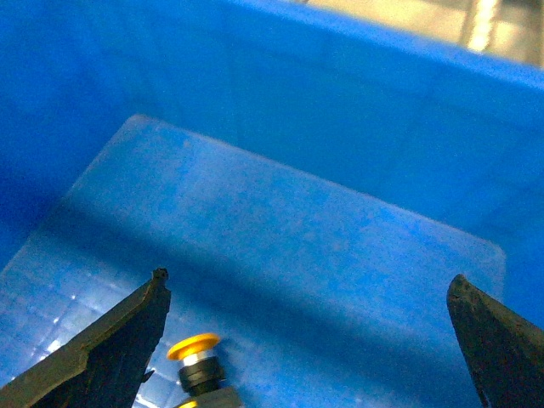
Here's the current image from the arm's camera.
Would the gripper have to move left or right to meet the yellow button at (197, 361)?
left
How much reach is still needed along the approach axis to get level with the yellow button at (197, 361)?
70 mm
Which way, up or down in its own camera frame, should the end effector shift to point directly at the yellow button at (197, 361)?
down
